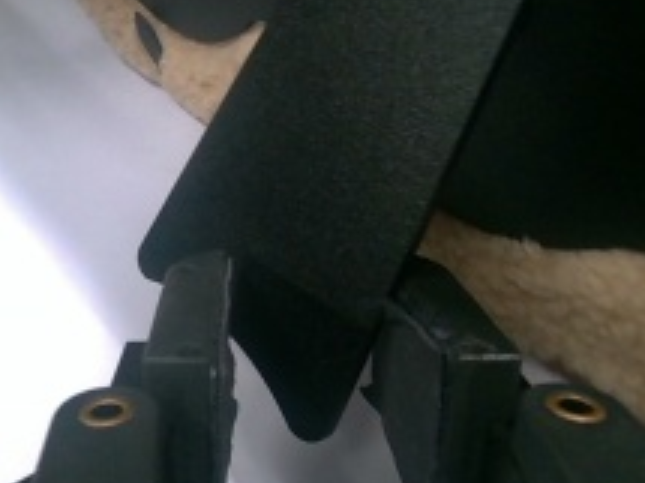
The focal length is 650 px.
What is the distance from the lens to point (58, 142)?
0.584 ft

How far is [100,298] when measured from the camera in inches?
5.77

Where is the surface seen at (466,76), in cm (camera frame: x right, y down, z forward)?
(1.8, -2.1, 8.6)

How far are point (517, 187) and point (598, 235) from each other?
0.017m

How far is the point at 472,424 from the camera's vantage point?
7.4 centimetres

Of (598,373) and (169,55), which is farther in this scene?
(169,55)

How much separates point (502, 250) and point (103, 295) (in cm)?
8.9

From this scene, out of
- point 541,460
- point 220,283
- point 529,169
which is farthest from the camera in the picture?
point 529,169

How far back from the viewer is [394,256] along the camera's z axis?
0.087 metres

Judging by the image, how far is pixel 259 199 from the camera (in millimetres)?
94

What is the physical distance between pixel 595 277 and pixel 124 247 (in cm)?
10.3

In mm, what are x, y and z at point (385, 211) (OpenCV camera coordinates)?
(8, -4, 88)

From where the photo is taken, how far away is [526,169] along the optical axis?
0.425 ft

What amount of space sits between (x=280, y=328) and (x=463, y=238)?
0.059 m

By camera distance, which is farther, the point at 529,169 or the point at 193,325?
the point at 529,169

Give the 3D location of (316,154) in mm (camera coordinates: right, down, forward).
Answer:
(-1, -12, 92)

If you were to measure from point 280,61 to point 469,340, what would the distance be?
0.048m

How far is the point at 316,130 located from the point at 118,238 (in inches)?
3.25

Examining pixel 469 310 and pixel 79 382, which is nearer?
pixel 469 310

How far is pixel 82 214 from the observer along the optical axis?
0.531 feet

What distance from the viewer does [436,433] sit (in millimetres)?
75

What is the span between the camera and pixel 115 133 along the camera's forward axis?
179 millimetres

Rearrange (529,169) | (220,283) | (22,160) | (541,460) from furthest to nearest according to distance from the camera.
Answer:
(22,160) > (529,169) > (220,283) > (541,460)
